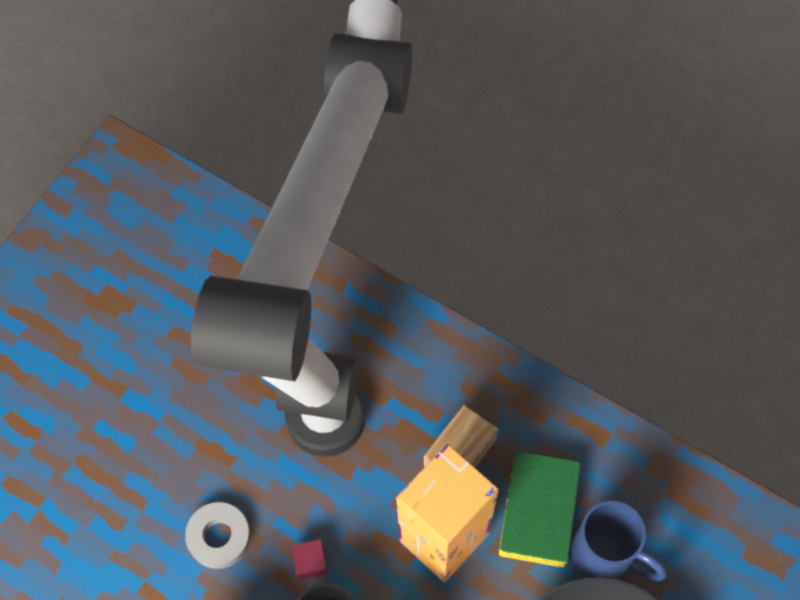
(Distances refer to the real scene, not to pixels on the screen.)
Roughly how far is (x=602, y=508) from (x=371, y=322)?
1.174 feet

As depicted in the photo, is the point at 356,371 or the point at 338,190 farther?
the point at 356,371

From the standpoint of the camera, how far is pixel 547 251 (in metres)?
2.532

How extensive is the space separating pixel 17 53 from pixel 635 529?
6.491ft

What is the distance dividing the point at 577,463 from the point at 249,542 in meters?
0.373

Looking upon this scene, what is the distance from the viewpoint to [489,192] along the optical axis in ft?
8.490

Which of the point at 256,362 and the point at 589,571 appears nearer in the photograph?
the point at 256,362

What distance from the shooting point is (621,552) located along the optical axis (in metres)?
1.354

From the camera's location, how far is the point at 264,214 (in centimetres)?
153.0

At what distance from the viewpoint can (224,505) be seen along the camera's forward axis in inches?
53.86

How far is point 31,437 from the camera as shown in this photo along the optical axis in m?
1.423

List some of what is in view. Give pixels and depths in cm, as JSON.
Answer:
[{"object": "box", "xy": [446, 512], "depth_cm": 117.4}]

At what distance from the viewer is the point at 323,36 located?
2749mm

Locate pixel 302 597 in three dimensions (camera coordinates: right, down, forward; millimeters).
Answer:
(-100, 306, 1272)

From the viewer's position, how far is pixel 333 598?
1.341m

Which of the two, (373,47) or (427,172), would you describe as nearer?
(373,47)

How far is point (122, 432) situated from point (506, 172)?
1.368 meters

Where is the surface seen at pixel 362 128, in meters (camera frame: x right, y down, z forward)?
(-0.033, -0.153, 1.102)
